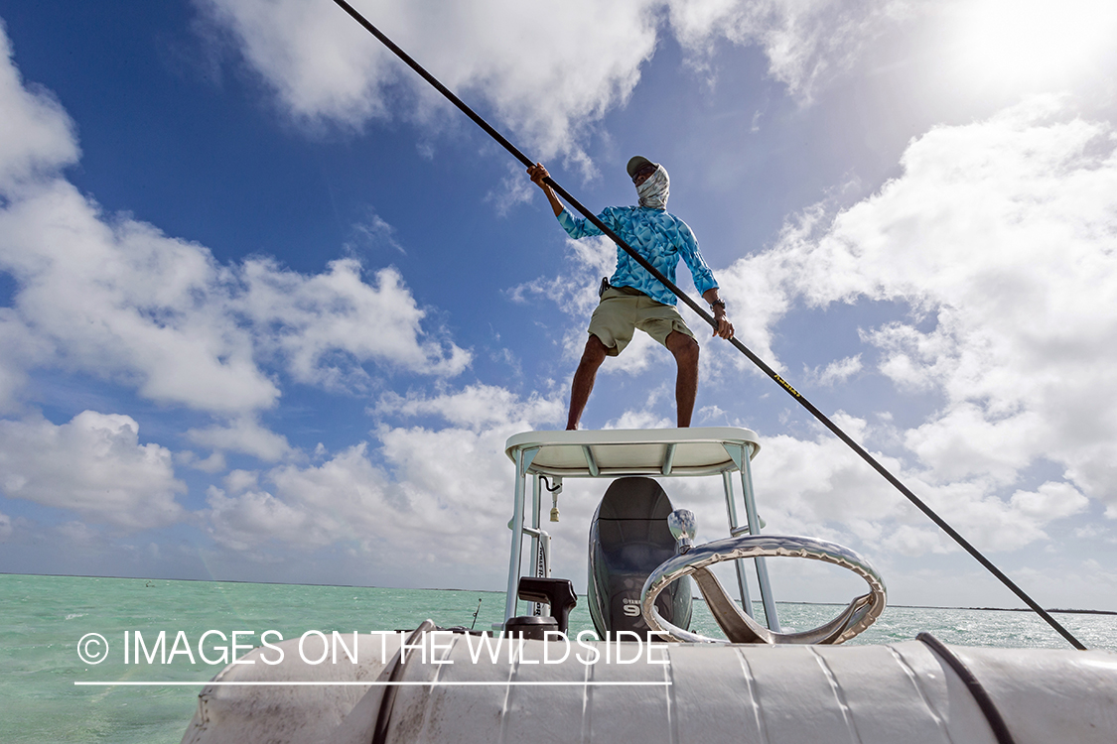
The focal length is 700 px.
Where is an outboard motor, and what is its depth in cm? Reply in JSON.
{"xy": [632, 557], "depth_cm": 296.8}
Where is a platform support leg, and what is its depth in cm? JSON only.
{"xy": [758, 530], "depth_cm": 253.1}
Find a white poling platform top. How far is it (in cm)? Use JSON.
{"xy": [633, 450], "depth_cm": 305.6}
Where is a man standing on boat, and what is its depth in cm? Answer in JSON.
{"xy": [641, 287], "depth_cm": 319.3}
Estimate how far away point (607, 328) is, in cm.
318.3
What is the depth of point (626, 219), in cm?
337.4
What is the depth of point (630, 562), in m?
2.96
